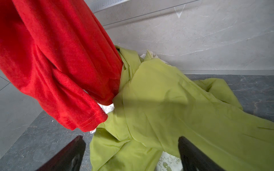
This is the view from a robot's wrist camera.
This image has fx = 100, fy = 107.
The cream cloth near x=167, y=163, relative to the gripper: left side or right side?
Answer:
Right
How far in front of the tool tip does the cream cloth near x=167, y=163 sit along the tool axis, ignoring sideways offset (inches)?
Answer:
2.6 inches
